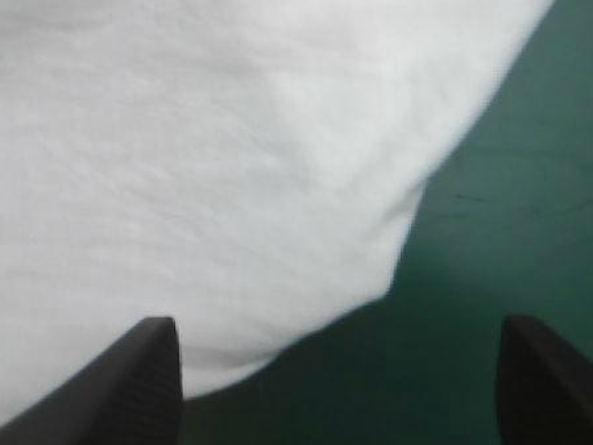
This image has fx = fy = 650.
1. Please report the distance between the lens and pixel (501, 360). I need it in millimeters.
117 millimeters
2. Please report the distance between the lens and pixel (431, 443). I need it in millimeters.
167 millimeters
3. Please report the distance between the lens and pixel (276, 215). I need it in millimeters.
163 millimeters
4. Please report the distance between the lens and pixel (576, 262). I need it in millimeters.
161 millimeters
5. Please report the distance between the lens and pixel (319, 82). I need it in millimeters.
162 millimeters
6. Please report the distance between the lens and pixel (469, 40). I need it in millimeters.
161 millimeters
